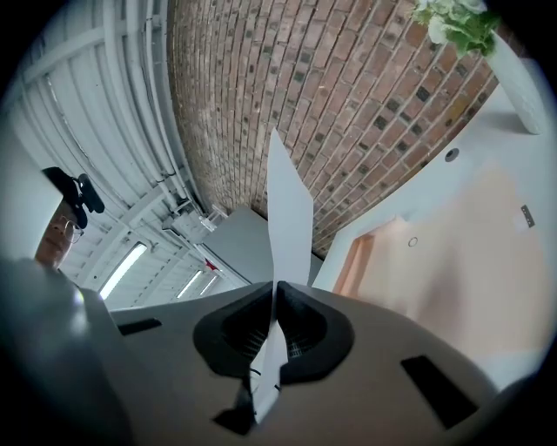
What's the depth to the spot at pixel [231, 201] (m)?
1.47 meters

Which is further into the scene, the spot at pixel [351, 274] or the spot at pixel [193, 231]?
the spot at pixel [193, 231]

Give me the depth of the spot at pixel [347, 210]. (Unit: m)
0.69 meters

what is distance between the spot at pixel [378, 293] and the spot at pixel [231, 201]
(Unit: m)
1.51 meters

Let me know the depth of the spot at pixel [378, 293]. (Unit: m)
0.26 meters

